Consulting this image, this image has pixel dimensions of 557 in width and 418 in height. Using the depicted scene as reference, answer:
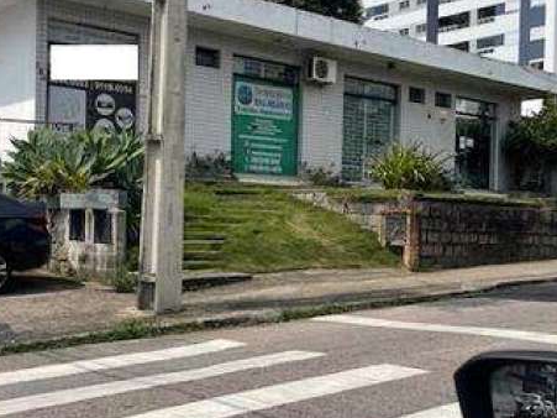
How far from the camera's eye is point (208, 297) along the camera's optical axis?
39.7 feet

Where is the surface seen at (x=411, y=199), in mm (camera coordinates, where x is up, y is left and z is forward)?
(159, -2296, 15936)

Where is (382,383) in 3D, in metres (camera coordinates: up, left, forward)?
(-1.36, -0.81, 7.17)

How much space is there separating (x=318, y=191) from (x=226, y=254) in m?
4.44

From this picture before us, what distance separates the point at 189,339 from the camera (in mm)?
9630

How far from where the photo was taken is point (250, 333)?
33.0ft

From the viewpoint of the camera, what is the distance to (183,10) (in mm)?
10966

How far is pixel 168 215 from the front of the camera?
10.8 metres

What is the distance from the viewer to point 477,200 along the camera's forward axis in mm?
17580

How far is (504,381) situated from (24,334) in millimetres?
8274

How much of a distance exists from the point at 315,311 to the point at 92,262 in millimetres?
3681

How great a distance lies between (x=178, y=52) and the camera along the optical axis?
1096 cm

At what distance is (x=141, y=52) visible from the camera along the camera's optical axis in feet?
65.2

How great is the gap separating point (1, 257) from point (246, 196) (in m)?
7.49

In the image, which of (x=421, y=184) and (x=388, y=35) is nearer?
(x=421, y=184)

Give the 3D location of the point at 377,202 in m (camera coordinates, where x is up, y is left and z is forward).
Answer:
(0.12, -1.80, 16.86)

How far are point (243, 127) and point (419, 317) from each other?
11.7 metres

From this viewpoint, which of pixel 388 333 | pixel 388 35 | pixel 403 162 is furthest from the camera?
pixel 388 35

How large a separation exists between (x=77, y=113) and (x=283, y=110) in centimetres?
591

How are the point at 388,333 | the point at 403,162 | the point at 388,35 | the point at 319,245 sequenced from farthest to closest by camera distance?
the point at 388,35 > the point at 403,162 > the point at 319,245 > the point at 388,333

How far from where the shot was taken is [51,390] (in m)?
7.11

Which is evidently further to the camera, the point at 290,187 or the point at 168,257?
the point at 290,187

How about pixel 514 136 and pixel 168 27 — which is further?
pixel 514 136
